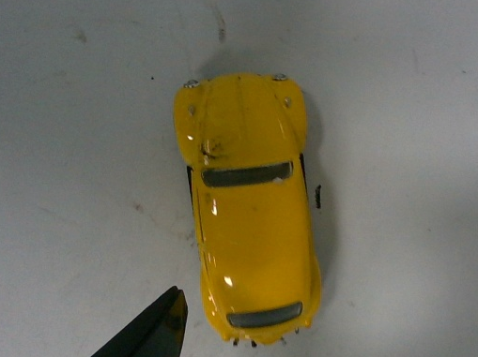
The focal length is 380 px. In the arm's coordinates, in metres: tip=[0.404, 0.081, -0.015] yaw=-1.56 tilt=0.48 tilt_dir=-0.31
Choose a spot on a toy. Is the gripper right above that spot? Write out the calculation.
Toy: at (248, 206)
Where the gripper would land: (301, 267)
Offset right in the image ≈ -0.019 m
Offset up in the image ≈ 0.020 m
Image right, in the arm's axes = (cos(yaw), sin(yaw)) = (cos(-1.56), sin(-1.56)) = (0.011, -1.000)
Image up, in the arm's axes = (-sin(yaw), cos(yaw)) = (1.000, 0.011)
Move = offset right × image right + offset up × image up = -0.019 × (0.011, -1.000) + 0.020 × (1.000, 0.011) = (0.020, 0.019) m
Target = tip + move = (0.404, 0.081) + (0.020, 0.019) = (0.424, 0.100) m
Length of the move = √(0.020² + 0.019²) = 0.028 m
Lined up (within 0.02 m)? 0.028 ≥ 0.02, so no
